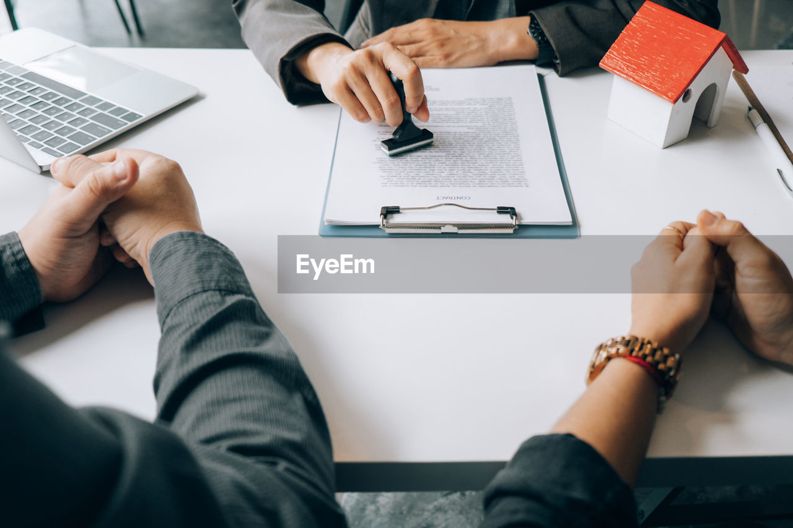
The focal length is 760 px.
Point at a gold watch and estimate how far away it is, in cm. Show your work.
Position in the image: (644, 358)
Edges: (595, 347), (679, 374)
Span in the image = sqrt((679 - 595)^2 + (374 - 347)^2) = 88 px
Real span ≈ 6.3 cm
Depth = focal length * real span / span in the image = 760 * 6.3 / 88 = 54.4 cm
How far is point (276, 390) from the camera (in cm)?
51.0
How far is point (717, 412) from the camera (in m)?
0.528
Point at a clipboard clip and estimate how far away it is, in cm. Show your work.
Position in the image: (448, 225)
Edges: (380, 220), (516, 222)
Span in the image = sqrt((516 - 380)^2 + (222 - 220)^2) = 136 px
Real span ≈ 11.7 cm
Depth = focal length * real span / span in the image = 760 * 11.7 / 136 = 65.4 cm
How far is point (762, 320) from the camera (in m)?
0.546
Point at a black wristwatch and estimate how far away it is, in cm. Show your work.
Position in the image: (541, 44)
Edges: (531, 17), (549, 65)
Span in the image = sqrt((549 - 531)^2 + (65 - 17)^2) = 51 px
Real span ≈ 5.7 cm
Depth = focal length * real span / span in the image = 760 * 5.7 / 51 = 84.9 cm
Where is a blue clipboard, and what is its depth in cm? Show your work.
Position in the image: (517, 233)
Edges: (319, 233), (569, 190)
Span in the image = sqrt((569 - 319)^2 + (233 - 190)^2) = 254 px
Real span ≈ 21.9 cm
Depth = focal length * real span / span in the image = 760 * 21.9 / 254 = 65.5 cm
